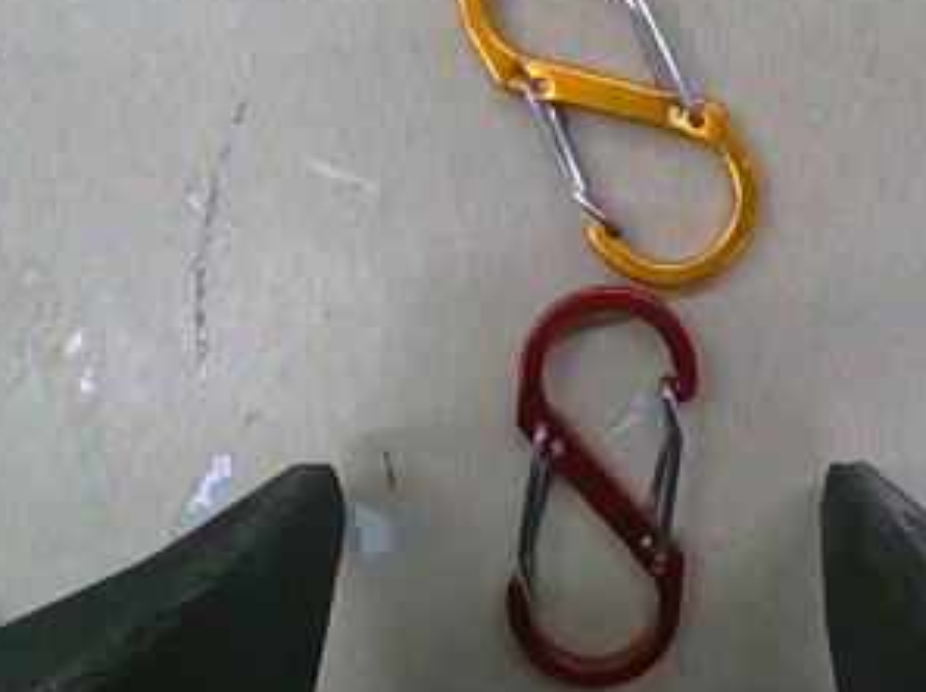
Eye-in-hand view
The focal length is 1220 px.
**Would a gripper entering from the right border of the photo reach the red clip seen at (640,525) sooner than one entering from the left border?**
yes

**Sweeping upward from the bottom border of the picture, would the red clip seen at (640,525) be reached before the orange clip seen at (550,88)?**
yes

